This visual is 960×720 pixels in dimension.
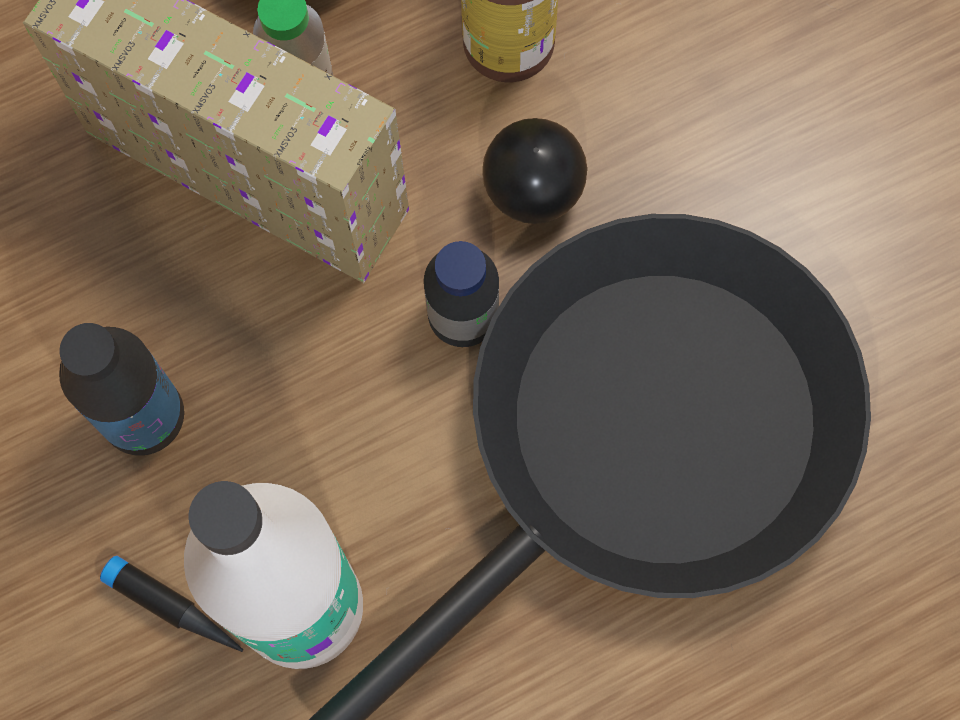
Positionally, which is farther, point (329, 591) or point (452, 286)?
point (452, 286)

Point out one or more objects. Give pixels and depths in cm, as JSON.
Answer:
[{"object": "box", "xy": [232, 121], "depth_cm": 92.4}]

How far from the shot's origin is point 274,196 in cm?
99.1

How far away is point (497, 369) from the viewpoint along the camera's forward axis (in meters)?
1.017

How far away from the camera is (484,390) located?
39.51 inches

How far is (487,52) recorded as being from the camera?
1067mm

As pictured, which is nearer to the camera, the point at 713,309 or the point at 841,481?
the point at 841,481

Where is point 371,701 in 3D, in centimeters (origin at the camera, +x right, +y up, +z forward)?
(-6.1, -19.1, 92.5)

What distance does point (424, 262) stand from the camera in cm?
106.8

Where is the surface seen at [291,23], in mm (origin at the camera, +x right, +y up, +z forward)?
(-115, 205, 1006)

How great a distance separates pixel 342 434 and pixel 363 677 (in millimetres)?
172

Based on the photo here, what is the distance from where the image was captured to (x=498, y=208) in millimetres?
1050

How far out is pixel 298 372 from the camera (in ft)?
3.439

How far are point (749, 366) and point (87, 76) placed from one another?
442mm

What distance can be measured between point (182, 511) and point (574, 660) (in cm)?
25.9

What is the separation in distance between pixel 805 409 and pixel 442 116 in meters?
0.306

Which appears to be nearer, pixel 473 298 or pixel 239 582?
pixel 239 582

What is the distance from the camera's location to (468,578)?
96.0 cm
